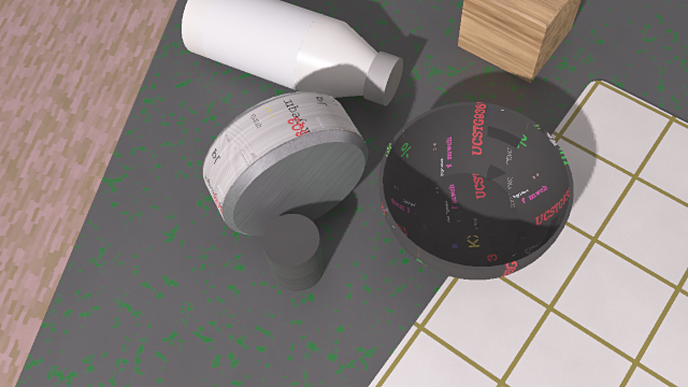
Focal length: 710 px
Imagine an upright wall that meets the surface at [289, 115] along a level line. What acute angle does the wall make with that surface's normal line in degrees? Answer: 11 deg.
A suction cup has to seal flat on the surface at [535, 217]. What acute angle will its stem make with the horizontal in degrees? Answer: 35 deg.
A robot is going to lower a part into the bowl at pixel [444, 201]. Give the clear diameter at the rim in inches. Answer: 4 inches.
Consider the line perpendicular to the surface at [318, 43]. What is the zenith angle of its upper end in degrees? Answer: 19 deg.
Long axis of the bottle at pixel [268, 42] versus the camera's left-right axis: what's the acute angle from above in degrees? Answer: 26 deg.
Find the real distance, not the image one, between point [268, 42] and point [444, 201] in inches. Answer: 6 inches.
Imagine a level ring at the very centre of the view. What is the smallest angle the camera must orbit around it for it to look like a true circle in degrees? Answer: 28 deg.
